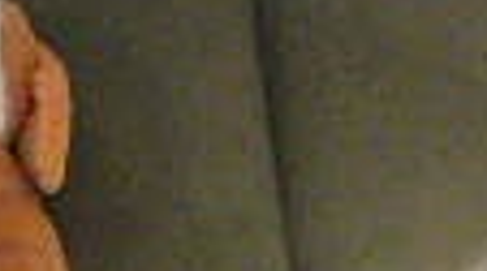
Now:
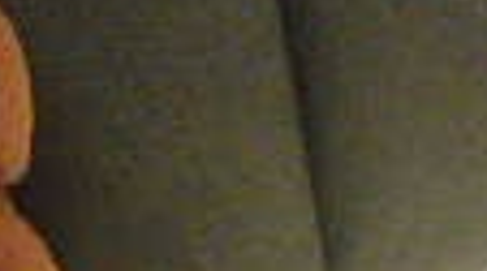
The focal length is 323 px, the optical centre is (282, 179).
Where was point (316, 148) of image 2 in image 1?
[289, 188]
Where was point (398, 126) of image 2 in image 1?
[357, 171]
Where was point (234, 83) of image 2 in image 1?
[229, 141]
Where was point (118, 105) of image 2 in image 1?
[145, 156]
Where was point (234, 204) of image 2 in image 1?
[226, 228]
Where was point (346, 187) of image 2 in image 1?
[313, 217]
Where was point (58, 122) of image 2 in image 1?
[101, 166]
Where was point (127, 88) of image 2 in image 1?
[152, 144]
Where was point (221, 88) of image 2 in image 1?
[220, 144]
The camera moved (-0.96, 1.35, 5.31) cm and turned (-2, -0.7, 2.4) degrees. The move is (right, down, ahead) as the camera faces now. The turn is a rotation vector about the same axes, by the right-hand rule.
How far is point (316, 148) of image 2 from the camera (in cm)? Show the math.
Match in image 1: (289, 188)
Lens distortion: small
Corrected for the turn = (289, 188) rotated by (2, 0.7, -2.4) degrees = (293, 176)
Disparity in y = 176 - 148 = 28 px
Pixels from centre = 176 - 179 = -3 px
Depth = (focal length * move down - pixels from centre * move ahead) / disparity = (323 * 1.35 - (-3) * 5.31) / 28 = (436.05 - (-15.93)) / 28 = 451.98 / 28 = 16.1 cm
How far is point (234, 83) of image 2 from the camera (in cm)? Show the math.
Match in image 1: (229, 141)
Lens distortion: small
Corrected for the turn = (229, 141) rotated by (2, 0.7, -2.4) degrees = (231, 132)
Disparity in y = 132 - 83 = 49 px
Pixels from centre = 132 - 179 = -47 px
Depth = (focal length * move down - pixels from centre * move ahead) / disparity = (323 * 1.35 - (-47) * 5.31) / 49 = (436.05 - (-249.57)) / 49 = 685.62 / 49 = 14.0 cm
